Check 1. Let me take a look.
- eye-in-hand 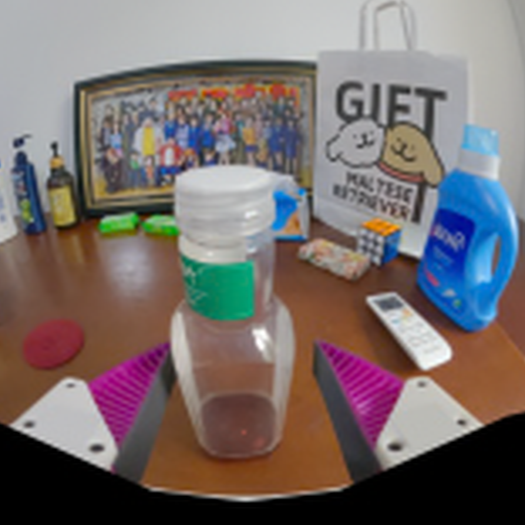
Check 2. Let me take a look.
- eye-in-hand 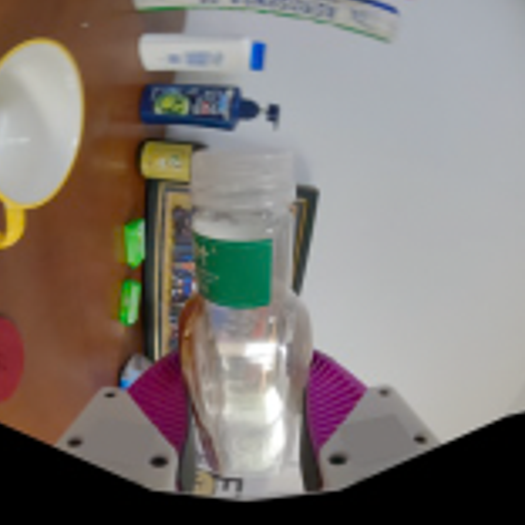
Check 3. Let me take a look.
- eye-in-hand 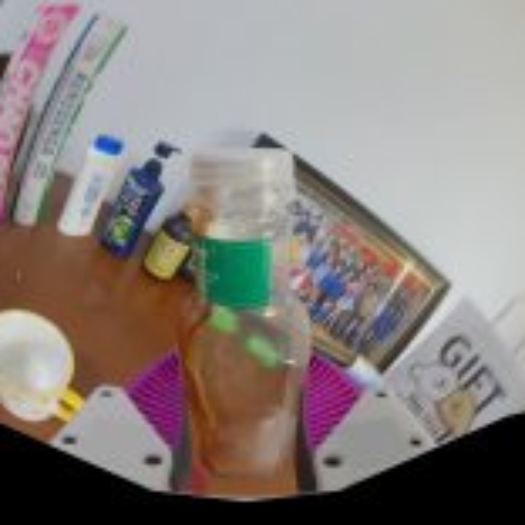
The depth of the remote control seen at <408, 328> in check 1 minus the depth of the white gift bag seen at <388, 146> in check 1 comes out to -0.134 m.
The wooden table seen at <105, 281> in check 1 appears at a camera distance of 0.402 m.
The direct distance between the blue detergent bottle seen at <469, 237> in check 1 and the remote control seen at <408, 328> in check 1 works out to 0.128 m.
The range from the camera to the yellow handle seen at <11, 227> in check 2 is 0.127 m.
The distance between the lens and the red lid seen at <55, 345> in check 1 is 0.273 m.
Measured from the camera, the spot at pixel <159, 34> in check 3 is 0.498 m away.
